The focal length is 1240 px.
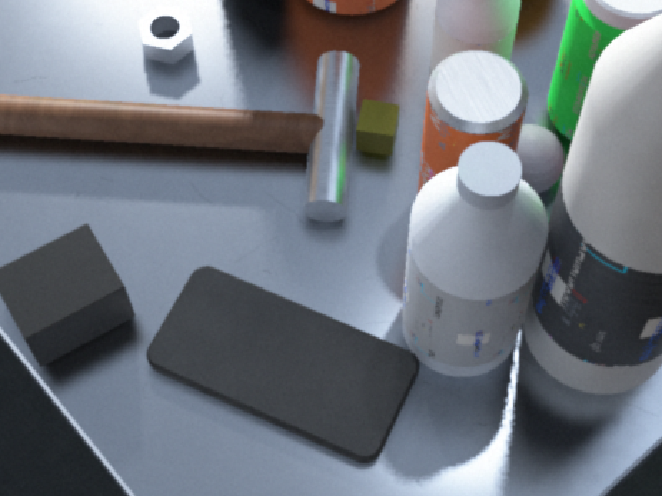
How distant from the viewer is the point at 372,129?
2.509 ft

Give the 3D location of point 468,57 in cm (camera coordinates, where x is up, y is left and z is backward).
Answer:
(10.1, -7.3, -65.4)

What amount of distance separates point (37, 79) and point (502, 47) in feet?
0.995

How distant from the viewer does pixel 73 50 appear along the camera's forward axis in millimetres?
824

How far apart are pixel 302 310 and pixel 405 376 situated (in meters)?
0.072

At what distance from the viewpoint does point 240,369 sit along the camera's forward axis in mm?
708

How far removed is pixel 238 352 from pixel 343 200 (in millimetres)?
112

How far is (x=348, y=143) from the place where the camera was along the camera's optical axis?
2.504ft

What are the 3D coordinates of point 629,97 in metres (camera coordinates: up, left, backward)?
(0.061, -0.122, -0.500)

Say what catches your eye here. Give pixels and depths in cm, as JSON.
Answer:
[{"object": "hammer", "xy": [176, 126], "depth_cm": 76.8}, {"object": "cube", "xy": [378, 127], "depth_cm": 76.5}, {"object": "bottle", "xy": [472, 262], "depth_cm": 60.0}]

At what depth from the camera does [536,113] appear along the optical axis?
31.37 inches

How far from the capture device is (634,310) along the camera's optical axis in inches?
23.90

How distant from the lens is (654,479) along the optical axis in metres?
1.565

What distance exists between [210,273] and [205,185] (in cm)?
6.7

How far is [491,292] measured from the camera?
24.17 inches
